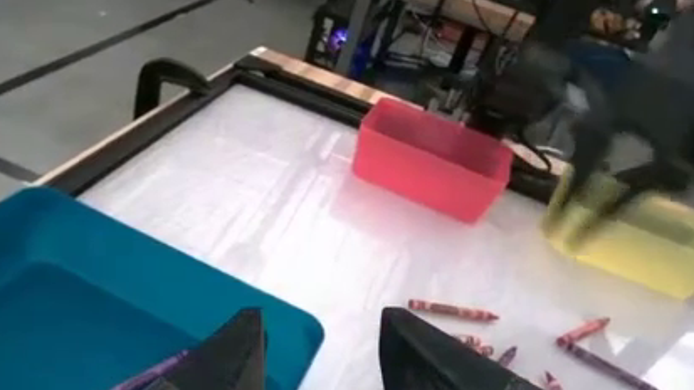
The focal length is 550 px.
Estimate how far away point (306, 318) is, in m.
0.394
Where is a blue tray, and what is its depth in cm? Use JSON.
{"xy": [44, 301], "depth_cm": 41.9}
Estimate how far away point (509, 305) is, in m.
0.601
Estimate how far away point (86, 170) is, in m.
0.558
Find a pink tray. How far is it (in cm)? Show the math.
Position in the image: (429, 158)
Endpoints: (360, 130), (503, 189)
Span in the image = sqrt((503 - 360)^2 + (189 - 130)^2) = 155 px
Actual span: about 19.4 cm
Depth = focal length * actual span / span in the image = 550 * 19.4 / 155 = 68.8 cm
